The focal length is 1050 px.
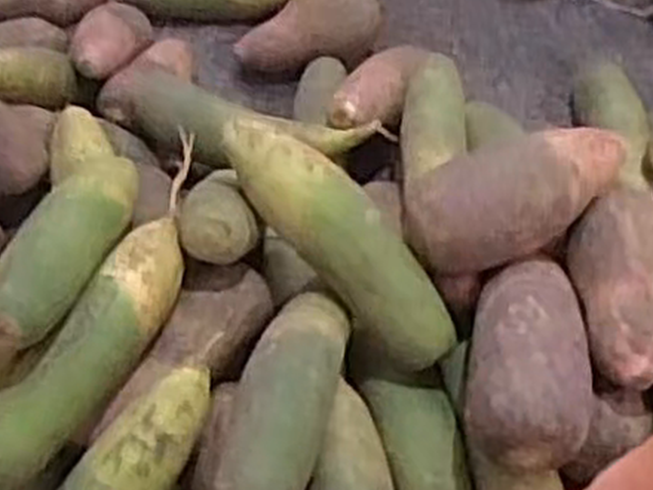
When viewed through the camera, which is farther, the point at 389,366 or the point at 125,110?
the point at 125,110

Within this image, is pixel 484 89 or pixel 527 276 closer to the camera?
pixel 527 276

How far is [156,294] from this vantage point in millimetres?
680

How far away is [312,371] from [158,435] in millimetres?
104

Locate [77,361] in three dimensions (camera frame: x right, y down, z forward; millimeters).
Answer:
(-151, 71, 637)

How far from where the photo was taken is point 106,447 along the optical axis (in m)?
0.64

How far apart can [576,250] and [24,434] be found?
0.39 metres

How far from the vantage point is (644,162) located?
830 mm

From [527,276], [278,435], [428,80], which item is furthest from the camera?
[428,80]

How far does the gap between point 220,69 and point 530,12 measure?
0.33 m

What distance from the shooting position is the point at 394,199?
2.762 ft

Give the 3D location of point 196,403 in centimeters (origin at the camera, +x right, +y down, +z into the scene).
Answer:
(-8.1, 9.9, 65.7)

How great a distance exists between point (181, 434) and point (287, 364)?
0.255ft

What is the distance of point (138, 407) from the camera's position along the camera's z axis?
0.64 metres

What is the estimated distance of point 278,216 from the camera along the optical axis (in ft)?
2.31

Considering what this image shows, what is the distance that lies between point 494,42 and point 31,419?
63.2cm

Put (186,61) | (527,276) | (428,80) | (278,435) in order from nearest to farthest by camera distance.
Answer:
(278,435) < (527,276) < (428,80) < (186,61)

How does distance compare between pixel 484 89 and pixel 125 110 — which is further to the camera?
pixel 484 89

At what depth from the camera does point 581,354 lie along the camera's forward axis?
25.55 inches

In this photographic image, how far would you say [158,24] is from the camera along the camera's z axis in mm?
1080

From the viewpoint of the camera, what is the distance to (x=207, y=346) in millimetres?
682

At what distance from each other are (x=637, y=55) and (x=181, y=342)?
1.929ft

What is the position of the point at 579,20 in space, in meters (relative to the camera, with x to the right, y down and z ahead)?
(0.260, -0.231, 1.077)
